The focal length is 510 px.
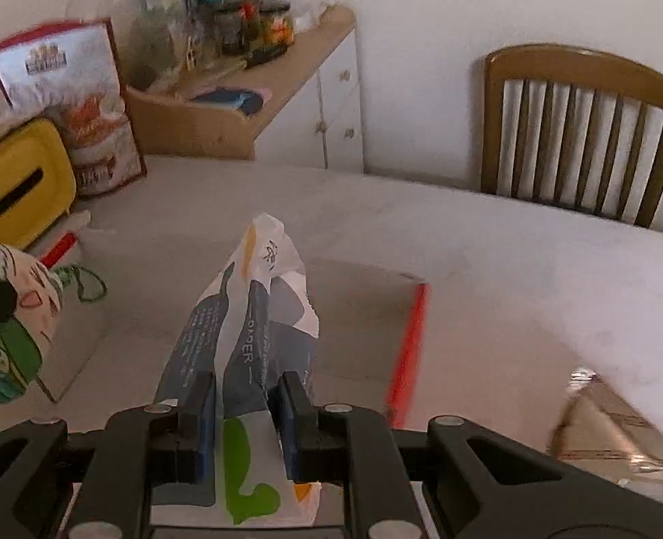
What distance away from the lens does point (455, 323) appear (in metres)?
0.423

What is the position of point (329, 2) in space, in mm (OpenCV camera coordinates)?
(13, -601, 1048)

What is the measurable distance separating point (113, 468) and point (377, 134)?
1.236m

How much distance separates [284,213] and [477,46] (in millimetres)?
741

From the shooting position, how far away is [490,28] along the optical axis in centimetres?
98.6

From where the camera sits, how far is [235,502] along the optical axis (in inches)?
5.00

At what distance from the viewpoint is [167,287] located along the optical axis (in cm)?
38.2

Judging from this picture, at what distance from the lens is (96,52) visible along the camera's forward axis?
497 mm

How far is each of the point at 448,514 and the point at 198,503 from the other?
7.6 cm

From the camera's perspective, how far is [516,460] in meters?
0.080

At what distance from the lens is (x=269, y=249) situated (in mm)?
149

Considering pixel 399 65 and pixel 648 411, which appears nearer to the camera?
pixel 648 411

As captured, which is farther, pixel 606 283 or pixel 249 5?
pixel 249 5

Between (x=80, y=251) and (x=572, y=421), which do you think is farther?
(x=80, y=251)

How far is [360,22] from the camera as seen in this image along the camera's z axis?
1061mm

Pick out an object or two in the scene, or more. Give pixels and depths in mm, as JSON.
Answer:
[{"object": "white-and-blue bag", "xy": [252, 347], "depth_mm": 133}, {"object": "crinkled foil pack", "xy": [613, 422], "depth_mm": 285}]

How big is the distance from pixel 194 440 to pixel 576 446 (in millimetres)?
279

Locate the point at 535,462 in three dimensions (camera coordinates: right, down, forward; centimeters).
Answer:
(3.5, 3.2, 7.7)
